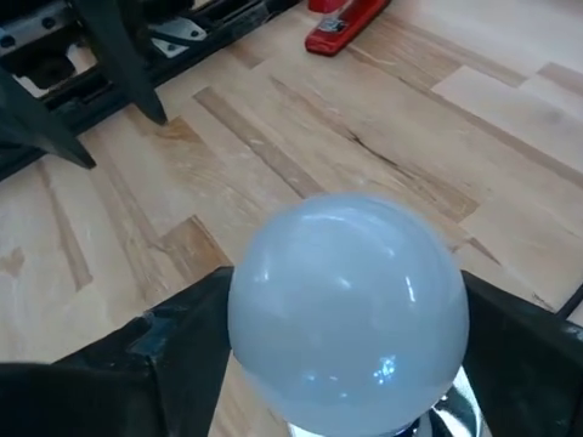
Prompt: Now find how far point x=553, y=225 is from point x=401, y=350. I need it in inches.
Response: 8.5 inches

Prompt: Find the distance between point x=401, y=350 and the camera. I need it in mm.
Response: 75 millimeters

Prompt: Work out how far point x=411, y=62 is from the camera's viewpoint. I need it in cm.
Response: 35.5 centimeters

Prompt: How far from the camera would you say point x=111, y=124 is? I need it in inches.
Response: 16.2 inches

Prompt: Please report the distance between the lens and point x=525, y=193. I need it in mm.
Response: 254 millimeters

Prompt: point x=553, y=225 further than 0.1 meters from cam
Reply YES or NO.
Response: YES

